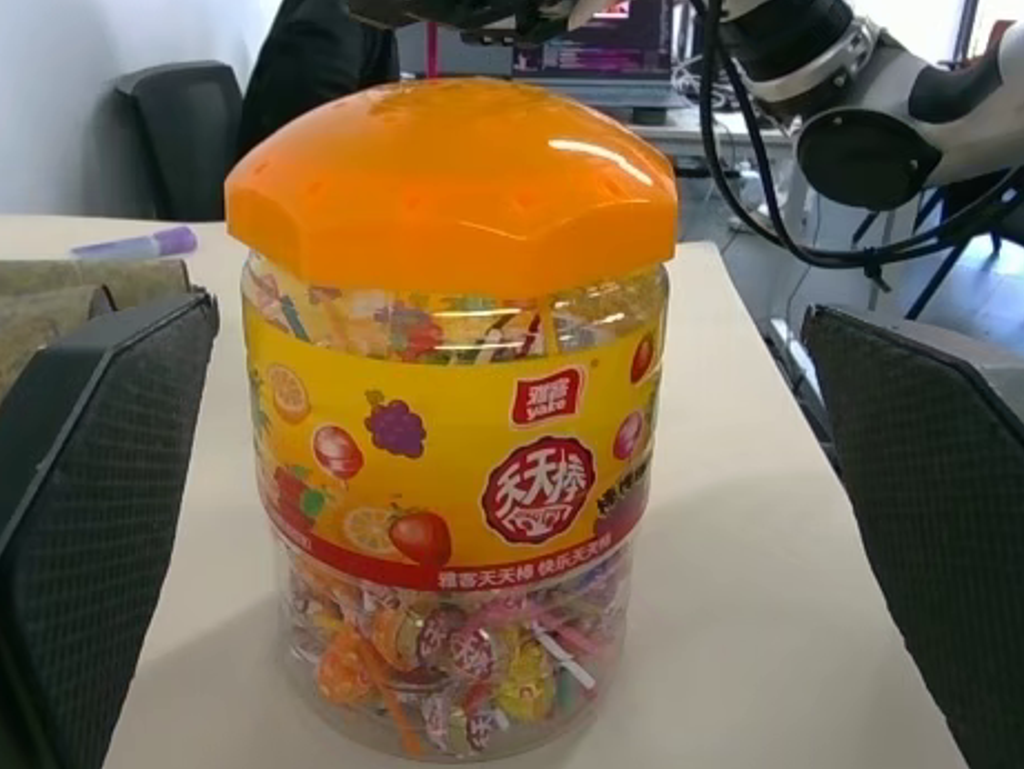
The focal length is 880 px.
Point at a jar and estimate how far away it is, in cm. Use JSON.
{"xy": [463, 238], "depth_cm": 20.2}
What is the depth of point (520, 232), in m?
0.201
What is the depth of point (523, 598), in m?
0.240
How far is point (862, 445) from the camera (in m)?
0.089
